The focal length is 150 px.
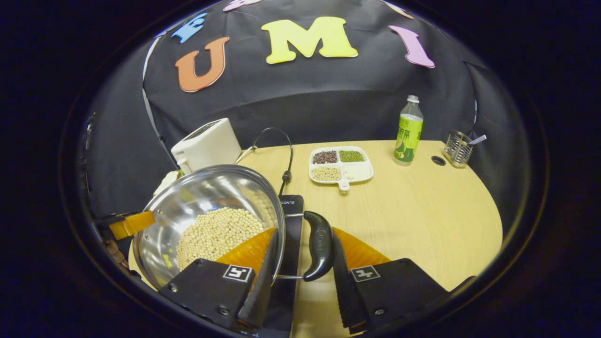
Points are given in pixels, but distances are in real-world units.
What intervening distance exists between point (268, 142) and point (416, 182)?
0.58 m

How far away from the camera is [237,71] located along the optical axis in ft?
1.41

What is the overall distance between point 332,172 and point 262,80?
0.48 meters

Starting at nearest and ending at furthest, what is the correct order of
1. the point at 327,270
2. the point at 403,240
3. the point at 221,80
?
the point at 327,270 < the point at 403,240 < the point at 221,80

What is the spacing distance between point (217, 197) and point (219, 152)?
19.7 cm

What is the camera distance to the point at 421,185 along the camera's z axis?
286mm

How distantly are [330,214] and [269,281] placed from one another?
0.734 feet

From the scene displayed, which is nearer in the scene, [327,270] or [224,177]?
[327,270]

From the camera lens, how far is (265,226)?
197 millimetres

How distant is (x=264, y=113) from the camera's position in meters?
0.55

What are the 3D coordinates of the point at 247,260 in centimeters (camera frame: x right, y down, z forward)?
(-3.8, 6.9, 8.3)

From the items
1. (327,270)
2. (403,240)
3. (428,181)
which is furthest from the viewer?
(428,181)

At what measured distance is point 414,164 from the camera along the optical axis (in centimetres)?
35.1

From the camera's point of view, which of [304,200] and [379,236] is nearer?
[379,236]

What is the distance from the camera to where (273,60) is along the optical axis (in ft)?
1.37

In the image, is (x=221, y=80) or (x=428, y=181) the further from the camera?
(x=221, y=80)

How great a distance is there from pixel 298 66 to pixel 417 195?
608mm

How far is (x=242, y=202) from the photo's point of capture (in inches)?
8.90

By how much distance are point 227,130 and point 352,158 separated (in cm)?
39.1

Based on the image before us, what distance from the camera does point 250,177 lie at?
20.2 centimetres

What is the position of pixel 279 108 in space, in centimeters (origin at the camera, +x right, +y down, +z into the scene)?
(-8.8, -28.8, 53.7)

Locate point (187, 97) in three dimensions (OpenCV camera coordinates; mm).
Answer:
(-529, -393, 452)

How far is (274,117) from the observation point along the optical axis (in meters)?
0.56
